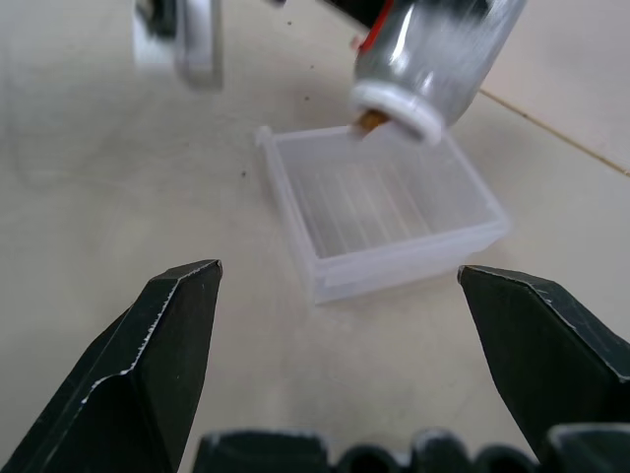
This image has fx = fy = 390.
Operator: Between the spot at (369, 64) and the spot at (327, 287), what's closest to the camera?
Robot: The spot at (369, 64)
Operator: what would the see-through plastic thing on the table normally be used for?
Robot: storing or holding small items
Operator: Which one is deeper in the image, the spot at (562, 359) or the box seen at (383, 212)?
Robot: The box seen at (383, 212)
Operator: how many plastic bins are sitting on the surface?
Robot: there's just one.
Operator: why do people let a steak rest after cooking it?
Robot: so it keeps its juices
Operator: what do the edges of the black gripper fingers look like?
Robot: they're scuffed, with pale worn lines along the edges.
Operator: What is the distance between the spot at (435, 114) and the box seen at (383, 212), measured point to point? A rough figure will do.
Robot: 10 centimetres
